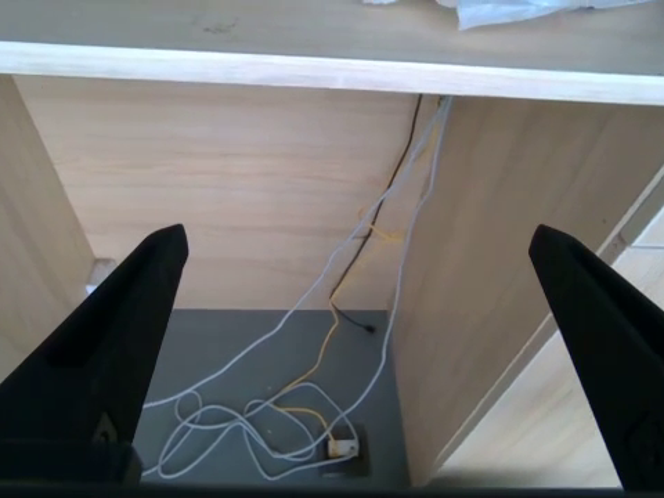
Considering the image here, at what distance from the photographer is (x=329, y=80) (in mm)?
242

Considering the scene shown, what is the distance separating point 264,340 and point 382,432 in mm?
373

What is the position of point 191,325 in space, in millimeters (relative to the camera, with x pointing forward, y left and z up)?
(1229, 370, -205)

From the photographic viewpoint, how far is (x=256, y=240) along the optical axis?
1069 mm

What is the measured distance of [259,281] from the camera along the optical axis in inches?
46.43

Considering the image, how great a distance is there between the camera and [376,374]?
1168mm

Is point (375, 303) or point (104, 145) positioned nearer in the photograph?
point (104, 145)

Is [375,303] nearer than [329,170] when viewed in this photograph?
No

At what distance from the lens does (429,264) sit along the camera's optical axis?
36.02 inches

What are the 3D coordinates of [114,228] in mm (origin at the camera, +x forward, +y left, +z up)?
(1036, 485, 44)

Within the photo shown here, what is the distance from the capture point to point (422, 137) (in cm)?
83.8

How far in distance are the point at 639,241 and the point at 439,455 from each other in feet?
1.994

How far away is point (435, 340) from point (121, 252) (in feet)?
2.455

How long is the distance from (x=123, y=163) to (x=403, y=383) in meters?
0.779

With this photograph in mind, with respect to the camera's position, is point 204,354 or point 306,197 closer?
point 306,197

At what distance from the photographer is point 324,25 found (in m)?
0.276

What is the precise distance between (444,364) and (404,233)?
33.7 centimetres

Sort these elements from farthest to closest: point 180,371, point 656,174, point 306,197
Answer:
point 180,371 > point 306,197 > point 656,174

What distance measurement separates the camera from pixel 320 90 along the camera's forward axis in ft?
2.656

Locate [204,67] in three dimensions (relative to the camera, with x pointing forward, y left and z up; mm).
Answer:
(234, 64, 92)

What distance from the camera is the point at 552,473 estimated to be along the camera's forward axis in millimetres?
842

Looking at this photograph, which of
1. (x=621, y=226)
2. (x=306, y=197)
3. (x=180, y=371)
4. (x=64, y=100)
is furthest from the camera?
(x=180, y=371)

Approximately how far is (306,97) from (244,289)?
0.563 metres
